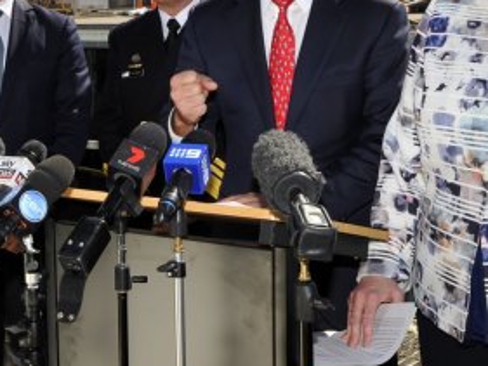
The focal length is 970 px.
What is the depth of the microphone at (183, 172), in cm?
220.9
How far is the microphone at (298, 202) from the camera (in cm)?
207.0
